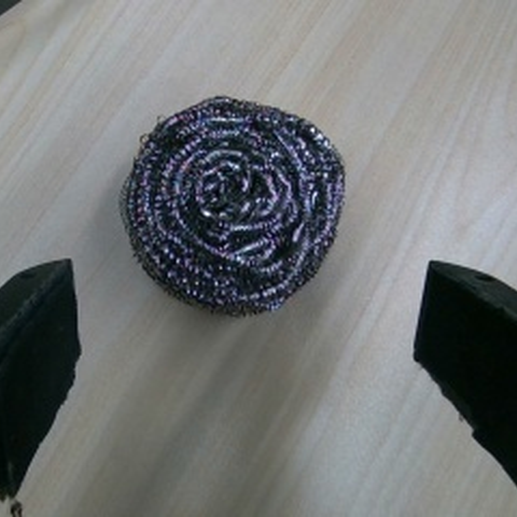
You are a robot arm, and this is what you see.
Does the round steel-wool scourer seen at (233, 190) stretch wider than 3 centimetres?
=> Yes.
